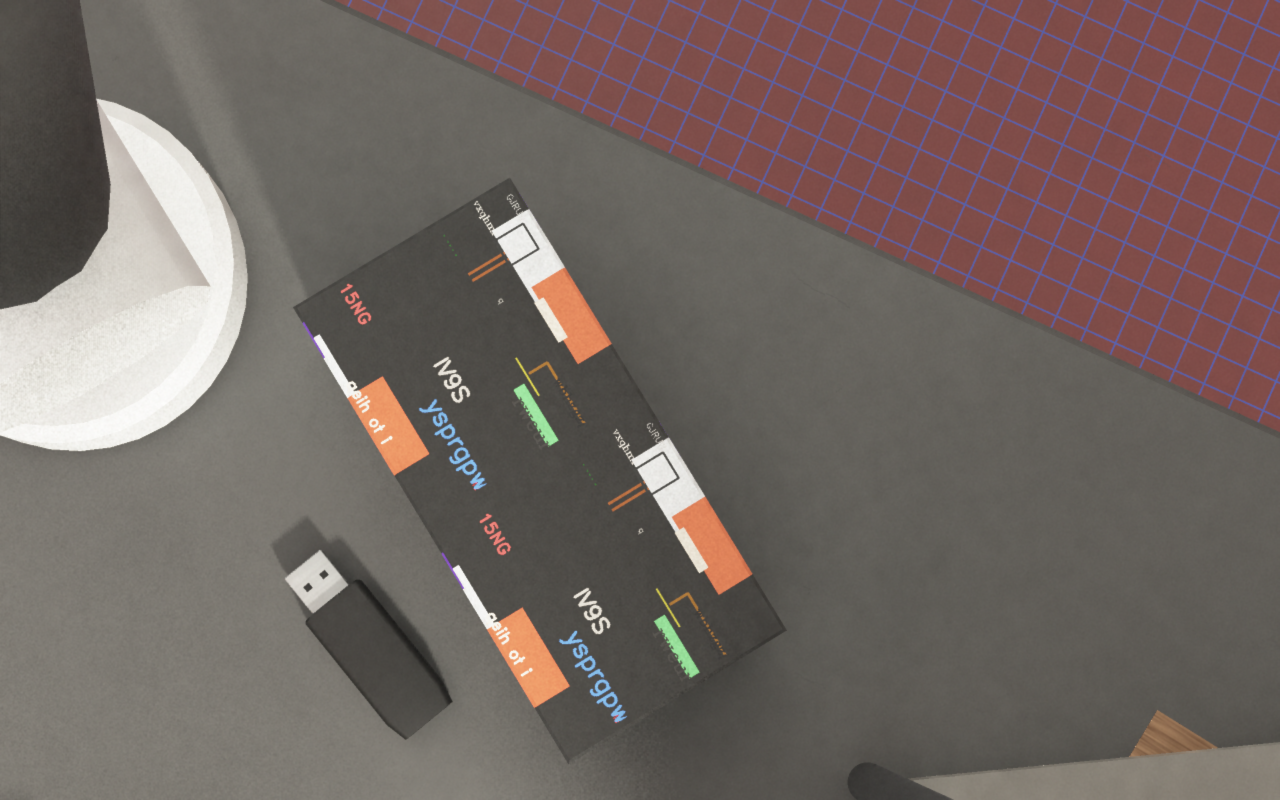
How far is the point at column 696, row 406 from me, looking through this camera?
1) 70.4 cm
2) 41.8 cm
1
Which is the far one, the point at column 1278, row 422 or the point at column 590, row 561?
1) the point at column 1278, row 422
2) the point at column 590, row 561
1
Please compute the straight-line distance between the box at column 539, row 470 and the plug at column 369, row 646.
1) 9.3 cm
2) 5.3 cm
1
Tell me the distance between the camera and the point at column 133, row 369.
1) 16.1 cm
2) 7.9 cm
3) 32.8 cm
4) 66.7 cm
4
Estimate the distance that separates the point at column 129, row 380 and the point at column 690, row 668.
1) 16.1 cm
2) 33.6 cm
1
Estimate how far from the lens the plug at column 369, row 646 is.
1) 68.8 cm
2) 128.0 cm
1
What distance separates the box at column 539, row 470 from the camera?
1) 122.5 cm
2) 62.2 cm
2
